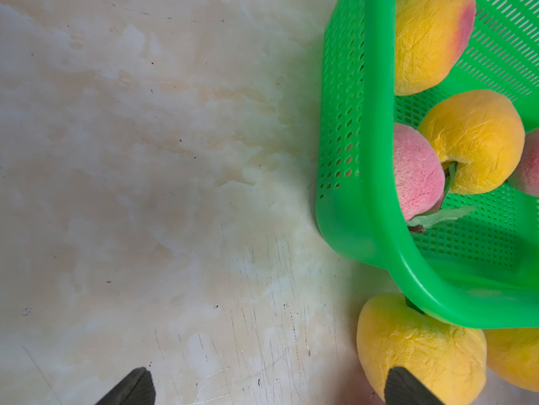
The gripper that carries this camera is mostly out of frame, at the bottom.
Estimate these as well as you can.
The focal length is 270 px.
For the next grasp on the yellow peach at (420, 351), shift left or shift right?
right

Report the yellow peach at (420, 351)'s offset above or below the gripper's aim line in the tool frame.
37 millimeters down

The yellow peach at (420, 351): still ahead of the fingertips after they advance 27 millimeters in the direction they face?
yes

